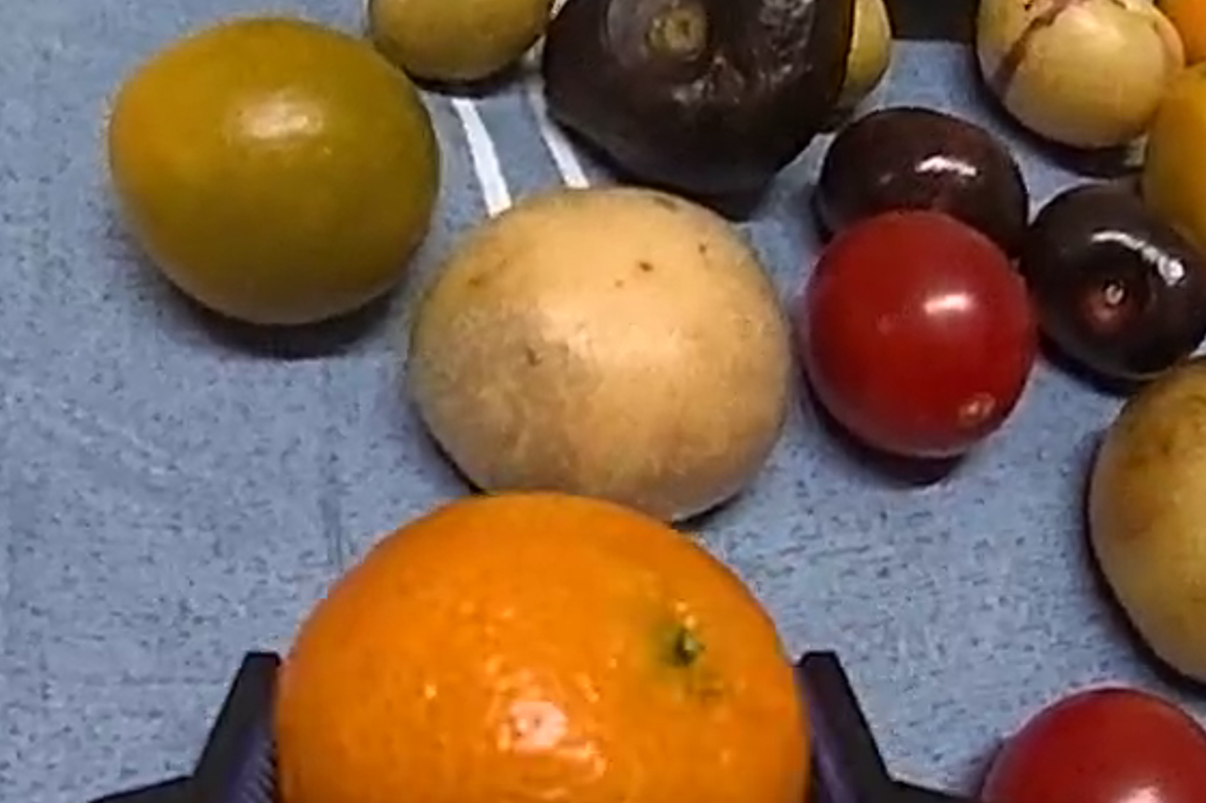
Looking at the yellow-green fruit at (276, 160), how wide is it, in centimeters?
3.8
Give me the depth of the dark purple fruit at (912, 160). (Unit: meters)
0.182
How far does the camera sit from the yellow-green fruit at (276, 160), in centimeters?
14.9
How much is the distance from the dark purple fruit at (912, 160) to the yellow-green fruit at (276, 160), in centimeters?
9.0
